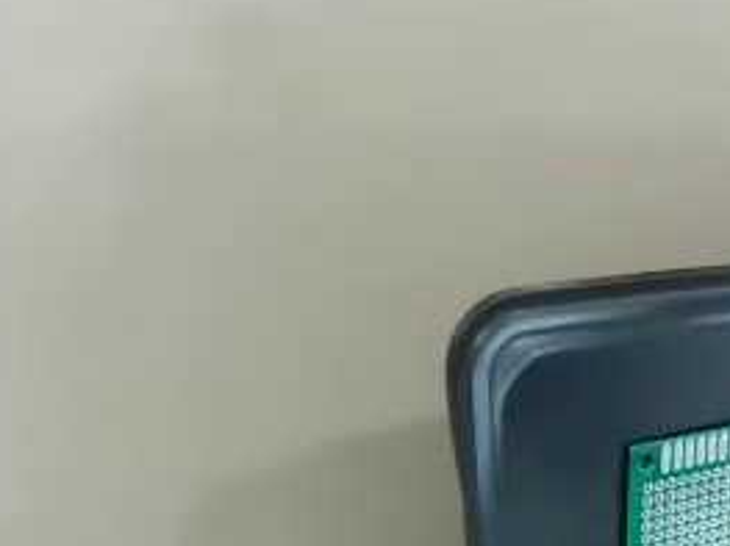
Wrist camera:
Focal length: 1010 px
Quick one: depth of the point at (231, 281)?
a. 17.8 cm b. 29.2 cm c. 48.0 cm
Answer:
a
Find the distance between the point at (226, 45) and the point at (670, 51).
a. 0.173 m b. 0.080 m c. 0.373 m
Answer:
b
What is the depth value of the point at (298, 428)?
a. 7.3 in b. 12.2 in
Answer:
a
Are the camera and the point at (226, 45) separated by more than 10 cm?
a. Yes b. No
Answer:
a
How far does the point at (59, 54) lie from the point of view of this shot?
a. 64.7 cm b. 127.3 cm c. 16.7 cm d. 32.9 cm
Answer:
c
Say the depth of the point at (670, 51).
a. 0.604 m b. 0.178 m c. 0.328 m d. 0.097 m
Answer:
b
